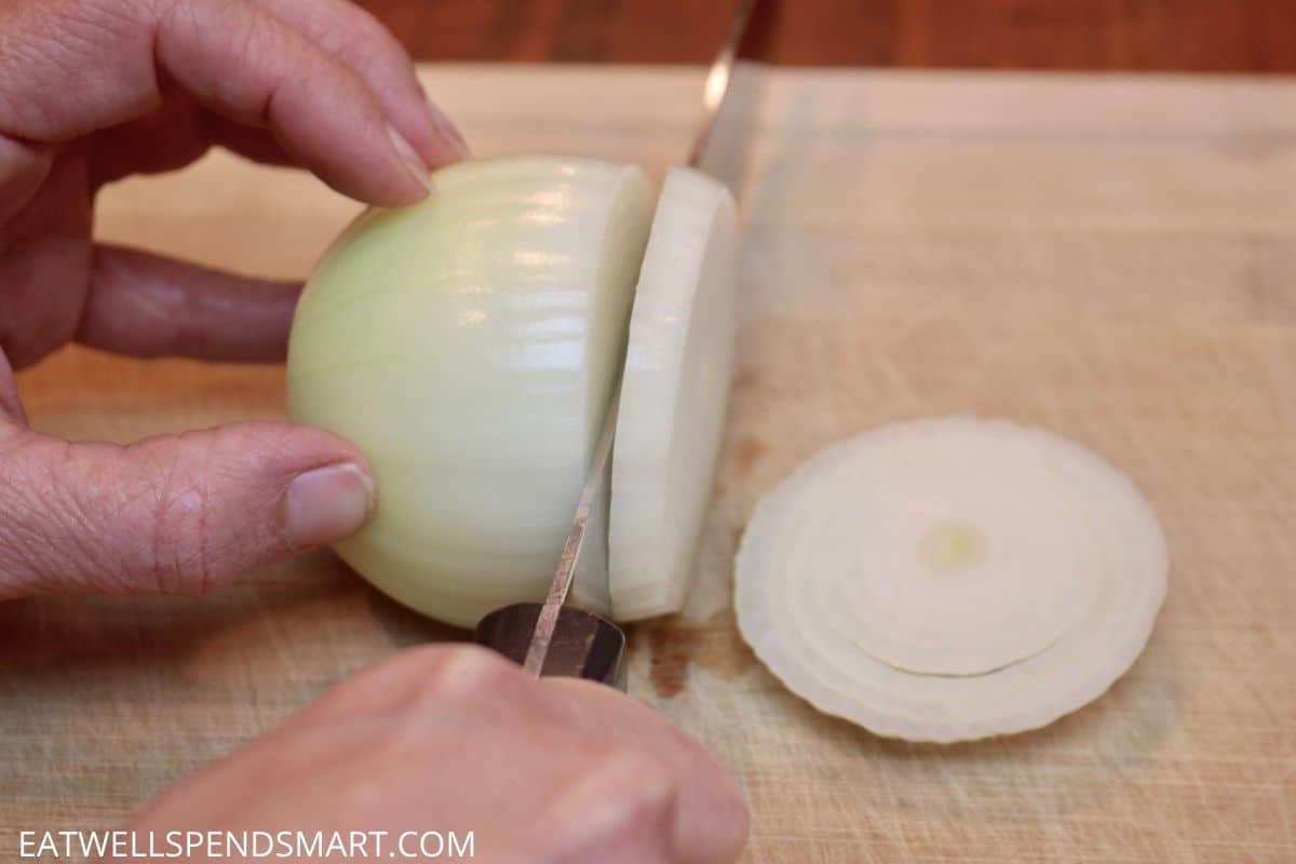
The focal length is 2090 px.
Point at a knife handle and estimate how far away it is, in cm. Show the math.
Pixel: (566, 647)
Endpoints: (478, 622), (623, 658)
Apparent size = sqrt((623 - 478)^2 + (658 - 622)^2) = 149 px
Physical size: about 2.2 cm
Distance = focal length * physical size / apparent size = 2090 * 2.2 / 149 = 30.9 cm
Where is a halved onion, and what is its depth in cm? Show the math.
Pixel: (525, 375)
Endpoints: (401, 599), (637, 169)
Apparent size = sqrt((637 - 401)^2 + (599 - 169)^2) = 491 px
Physical size: about 7.8 cm
Distance = focal length * physical size / apparent size = 2090 * 7.8 / 491 = 33.2 cm
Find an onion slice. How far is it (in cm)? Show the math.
Pixel: (674, 394)
Endpoints: (643, 616), (701, 176)
Apparent size = sqrt((701 - 643)^2 + (616 - 176)^2) = 444 px
Physical size: about 7.1 cm
Distance = focal length * physical size / apparent size = 2090 * 7.1 / 444 = 33.4 cm
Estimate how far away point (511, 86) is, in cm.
47.6
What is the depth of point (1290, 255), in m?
0.420
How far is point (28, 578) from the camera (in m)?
0.321
